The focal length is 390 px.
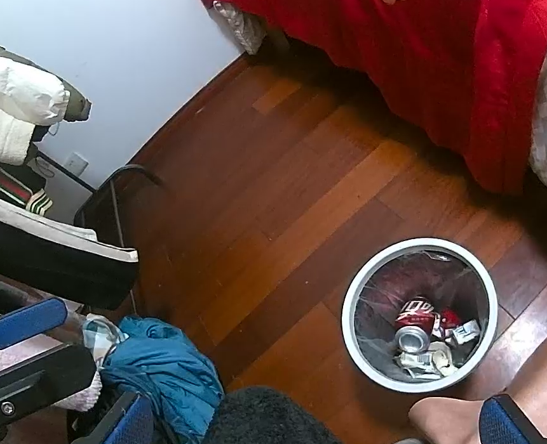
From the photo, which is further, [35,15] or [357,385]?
[35,15]

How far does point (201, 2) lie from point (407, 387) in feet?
5.02

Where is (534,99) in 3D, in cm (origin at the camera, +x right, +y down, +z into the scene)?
(41.6, -22.2, 52.0)

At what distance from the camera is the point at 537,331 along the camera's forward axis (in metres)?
0.65

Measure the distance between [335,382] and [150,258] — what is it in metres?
0.82

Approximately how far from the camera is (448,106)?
735 millimetres

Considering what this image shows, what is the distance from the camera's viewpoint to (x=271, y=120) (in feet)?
4.52

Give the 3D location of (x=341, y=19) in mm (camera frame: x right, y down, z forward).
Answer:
(151, -504, 866)

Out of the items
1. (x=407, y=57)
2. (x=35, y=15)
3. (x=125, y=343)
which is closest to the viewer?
(x=407, y=57)

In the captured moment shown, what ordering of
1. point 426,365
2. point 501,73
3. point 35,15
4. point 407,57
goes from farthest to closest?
point 35,15 → point 407,57 → point 426,365 → point 501,73

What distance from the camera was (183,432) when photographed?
2.466 ft

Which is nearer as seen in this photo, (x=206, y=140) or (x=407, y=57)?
(x=407, y=57)

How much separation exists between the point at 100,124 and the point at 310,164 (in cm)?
92.8

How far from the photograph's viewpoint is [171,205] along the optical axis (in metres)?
1.42

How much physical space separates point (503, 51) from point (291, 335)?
77.4cm

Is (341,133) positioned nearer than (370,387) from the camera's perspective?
No

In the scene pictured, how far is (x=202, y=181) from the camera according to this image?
4.601 ft

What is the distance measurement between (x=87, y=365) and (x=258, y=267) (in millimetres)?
966

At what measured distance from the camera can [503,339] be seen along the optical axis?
0.68 m

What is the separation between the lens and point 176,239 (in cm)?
132.3

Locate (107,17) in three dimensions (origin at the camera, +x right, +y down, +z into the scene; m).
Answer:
(-0.643, -0.799, 1.256)

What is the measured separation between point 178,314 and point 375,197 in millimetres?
674

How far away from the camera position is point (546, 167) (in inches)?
22.84
